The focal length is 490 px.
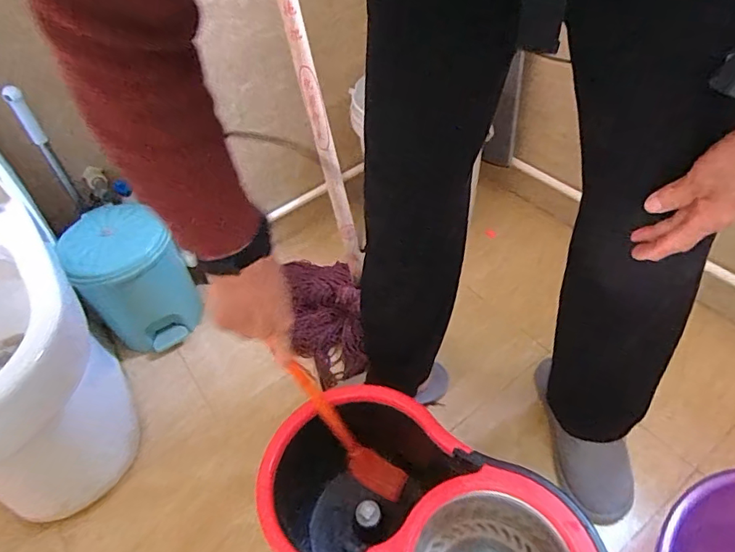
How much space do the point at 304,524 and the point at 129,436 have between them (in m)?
0.391

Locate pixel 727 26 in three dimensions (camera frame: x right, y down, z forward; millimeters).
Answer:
(300, -207, 406)

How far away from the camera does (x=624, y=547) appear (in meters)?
0.737

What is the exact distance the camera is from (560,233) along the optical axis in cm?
117.8

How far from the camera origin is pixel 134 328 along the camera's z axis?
93.0 cm

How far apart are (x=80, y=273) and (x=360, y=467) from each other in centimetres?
57.2

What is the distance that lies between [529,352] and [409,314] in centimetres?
37.0

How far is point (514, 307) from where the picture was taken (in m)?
1.043

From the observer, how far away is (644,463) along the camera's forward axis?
0.811m

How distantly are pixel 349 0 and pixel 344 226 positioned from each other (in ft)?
1.535

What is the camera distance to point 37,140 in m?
0.856

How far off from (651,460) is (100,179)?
1180 mm

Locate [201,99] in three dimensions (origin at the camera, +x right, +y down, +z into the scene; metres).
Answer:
(-0.118, -0.126, 0.347)

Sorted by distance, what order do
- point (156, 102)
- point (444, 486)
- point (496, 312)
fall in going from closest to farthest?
point (156, 102) → point (444, 486) → point (496, 312)

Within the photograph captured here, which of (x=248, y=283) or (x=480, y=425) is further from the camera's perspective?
(x=480, y=425)

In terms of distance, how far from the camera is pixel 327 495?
2.629 feet

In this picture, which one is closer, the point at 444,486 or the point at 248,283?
the point at 248,283

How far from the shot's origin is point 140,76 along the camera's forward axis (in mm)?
298

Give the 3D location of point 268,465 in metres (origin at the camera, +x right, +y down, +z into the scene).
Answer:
(-0.129, 0.246, 0.633)

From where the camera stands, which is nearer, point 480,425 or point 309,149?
point 480,425

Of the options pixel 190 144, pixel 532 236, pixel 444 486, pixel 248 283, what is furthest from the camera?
pixel 532 236

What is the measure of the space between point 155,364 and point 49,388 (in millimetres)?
397

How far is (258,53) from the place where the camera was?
3.034 feet
